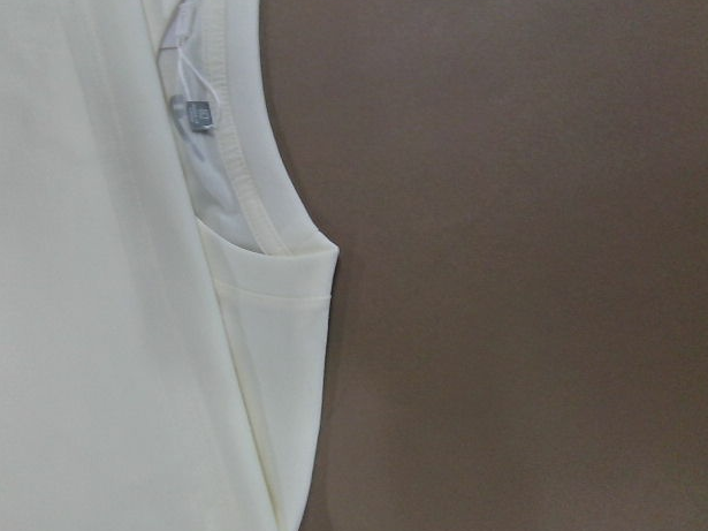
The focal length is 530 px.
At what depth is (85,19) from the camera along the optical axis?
277mm

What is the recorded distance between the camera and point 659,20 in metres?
0.227

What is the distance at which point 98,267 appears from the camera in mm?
274

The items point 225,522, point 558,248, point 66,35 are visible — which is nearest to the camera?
point 558,248

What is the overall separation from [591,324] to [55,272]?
265 millimetres

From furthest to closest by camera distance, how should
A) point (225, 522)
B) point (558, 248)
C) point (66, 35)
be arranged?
point (66, 35) > point (225, 522) > point (558, 248)

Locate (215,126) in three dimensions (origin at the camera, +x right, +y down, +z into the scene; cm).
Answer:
(-6.8, -6.9, 26.2)

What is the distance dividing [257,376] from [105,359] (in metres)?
0.083

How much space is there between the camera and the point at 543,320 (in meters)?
0.235

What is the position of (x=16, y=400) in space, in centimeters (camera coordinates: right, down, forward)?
(-18.1, 7.3, 28.5)

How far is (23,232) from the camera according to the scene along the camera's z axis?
28.4 cm

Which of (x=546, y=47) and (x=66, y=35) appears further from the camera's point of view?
(x=66, y=35)

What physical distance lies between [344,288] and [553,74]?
5.29 inches

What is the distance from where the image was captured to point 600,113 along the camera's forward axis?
231 mm

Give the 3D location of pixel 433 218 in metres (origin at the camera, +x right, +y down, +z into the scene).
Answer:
(0.037, -0.022, 0.245)

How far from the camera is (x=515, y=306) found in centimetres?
23.7

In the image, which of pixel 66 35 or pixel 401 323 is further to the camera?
pixel 66 35

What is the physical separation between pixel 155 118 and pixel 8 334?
14.3 centimetres

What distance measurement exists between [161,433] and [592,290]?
0.216 metres

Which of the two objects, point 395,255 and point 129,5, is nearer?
point 395,255

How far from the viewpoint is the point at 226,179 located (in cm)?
26.2

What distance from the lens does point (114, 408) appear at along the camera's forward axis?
273mm

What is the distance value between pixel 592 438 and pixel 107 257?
0.808ft
